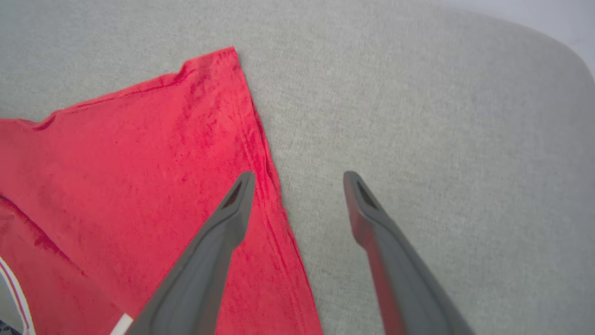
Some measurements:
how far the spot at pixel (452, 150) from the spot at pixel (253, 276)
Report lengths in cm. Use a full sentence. Taking depth into account, the spot at pixel (452, 150) and the spot at pixel (253, 276) are 21.1 centimetres apart.
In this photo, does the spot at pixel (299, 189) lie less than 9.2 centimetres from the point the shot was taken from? No.
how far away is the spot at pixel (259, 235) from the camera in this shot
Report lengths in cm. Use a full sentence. The distance between the lens and the spot at pixel (259, 235) is 18.9 centimetres.
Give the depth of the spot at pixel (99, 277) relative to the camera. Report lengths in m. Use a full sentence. In camera coordinates, the spot at pixel (99, 277) has a depth of 0.183 metres.
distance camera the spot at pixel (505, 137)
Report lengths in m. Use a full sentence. The z-distance from the camera to the spot at pixel (505, 137) is 0.214 metres.
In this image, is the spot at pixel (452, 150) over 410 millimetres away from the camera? No.
